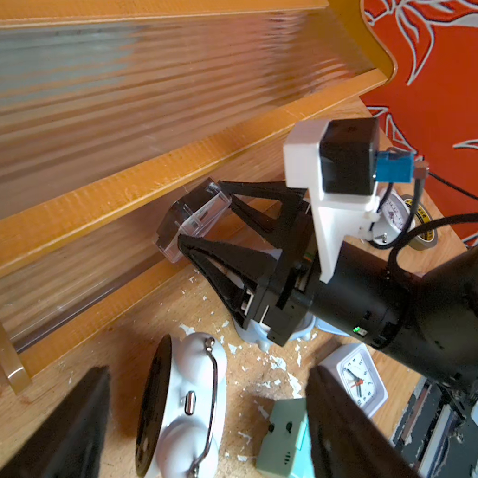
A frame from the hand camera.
Exercise: find the lateral displacement from the fingertips to the small white square clock located at [349, 364]. I need it in millimetres.
Answer: Estimate: 164 millimetres right.
How far past the fingertips, in the pointing direction, is the small white square clock located at [349, 364] (millimetres)?
Answer: 176 millimetres in the pointing direction.
